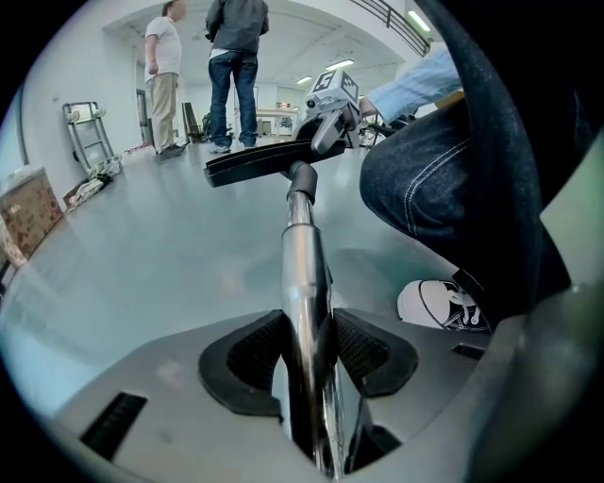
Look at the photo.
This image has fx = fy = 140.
What distance is the surface at column 183, row 188 from the camera at? [m]
0.385 m.
Give the depth of the surface at column 198, row 239 relative to the camera. [m]
0.227 m.
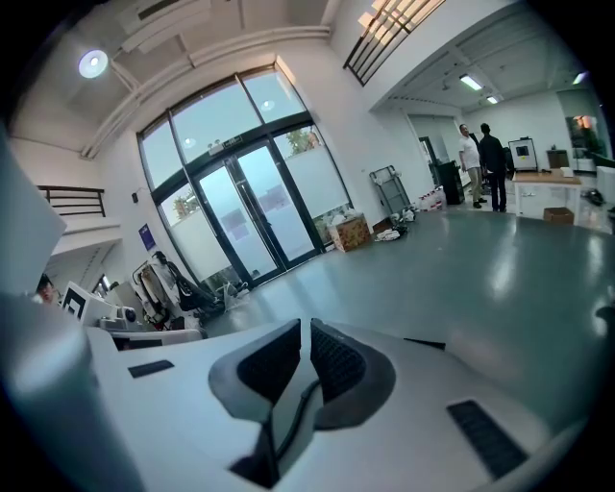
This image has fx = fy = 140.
What distance is the surface at column 273, row 124 from the camera at? [m]
2.204 m.
Give the depth of the surface at column 241, row 298 relative to the camera. [m]
2.541 m.
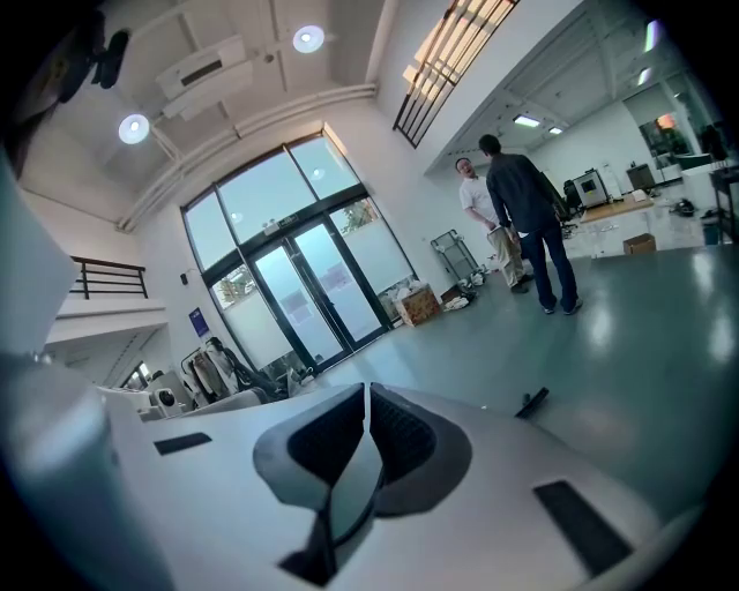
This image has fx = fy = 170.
What distance is the surface at column 386, row 262 from the camera at? [m]
3.236 m.
Give the depth of the surface at column 458, row 361 relative to the camera. [m]
1.447 m.
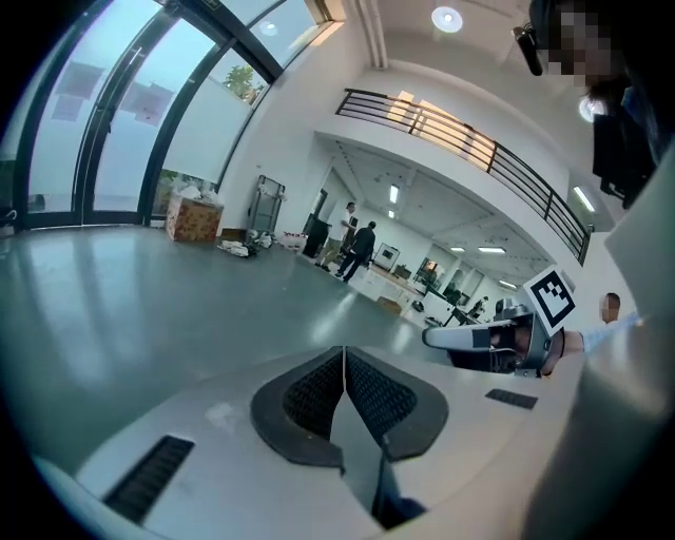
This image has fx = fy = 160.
What distance is the surface at column 237, row 282 from the camera at? [m]
1.365 m.
Give the depth of the surface at column 374, row 148 relative to the camera. [m]
2.378 m.
